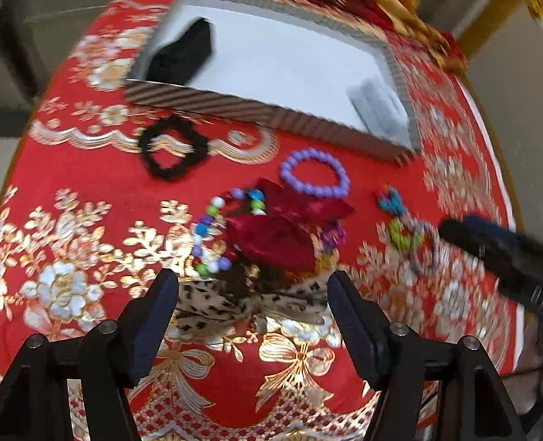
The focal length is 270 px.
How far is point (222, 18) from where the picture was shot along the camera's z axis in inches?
12.01

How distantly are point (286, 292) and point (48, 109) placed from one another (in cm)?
29.5

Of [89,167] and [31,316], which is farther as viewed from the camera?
[89,167]

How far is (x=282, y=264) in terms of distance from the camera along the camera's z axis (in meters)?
0.158

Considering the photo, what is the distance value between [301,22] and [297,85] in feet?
0.487

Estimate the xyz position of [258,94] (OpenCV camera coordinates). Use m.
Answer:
(-0.013, -0.138, 0.273)

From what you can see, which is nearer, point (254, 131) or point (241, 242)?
point (241, 242)

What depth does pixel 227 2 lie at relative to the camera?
0.986ft

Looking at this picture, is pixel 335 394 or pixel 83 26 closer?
pixel 335 394

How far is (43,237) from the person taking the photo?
0.170 metres

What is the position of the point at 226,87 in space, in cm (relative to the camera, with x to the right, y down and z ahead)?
(-4.7, -14.4, 26.5)

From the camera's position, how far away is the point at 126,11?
10.46 inches

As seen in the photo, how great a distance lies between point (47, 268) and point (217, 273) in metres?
0.148

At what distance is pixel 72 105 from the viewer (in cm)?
20.7

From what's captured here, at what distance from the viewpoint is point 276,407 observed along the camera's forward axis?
0.187 m

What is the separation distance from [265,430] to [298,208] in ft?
0.631

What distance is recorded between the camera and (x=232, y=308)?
0.171 metres

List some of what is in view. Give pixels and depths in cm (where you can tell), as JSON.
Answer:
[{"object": "leopard-print fabric bow", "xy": [238, 309], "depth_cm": 18.0}, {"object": "dark red velvet bow", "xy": [277, 230], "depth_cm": 18.4}, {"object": "multicoloured bead bracelet", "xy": [212, 230]}]
